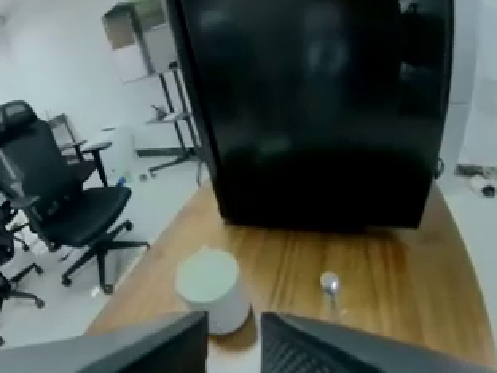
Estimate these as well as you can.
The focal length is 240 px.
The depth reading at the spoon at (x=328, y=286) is 32.3 cm.
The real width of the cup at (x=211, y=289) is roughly 7.0 cm.
